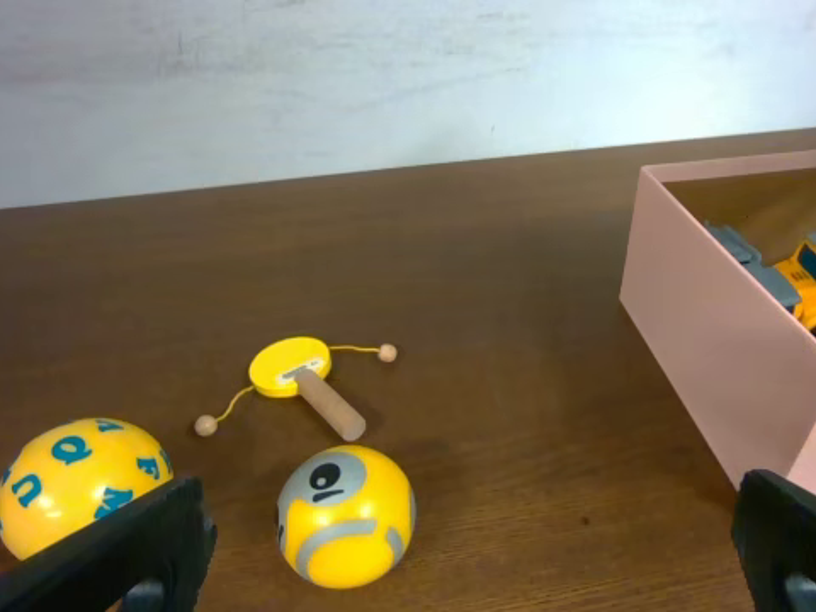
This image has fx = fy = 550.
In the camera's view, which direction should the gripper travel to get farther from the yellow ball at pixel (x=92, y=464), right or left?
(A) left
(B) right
B
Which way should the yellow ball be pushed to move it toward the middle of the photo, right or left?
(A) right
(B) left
A
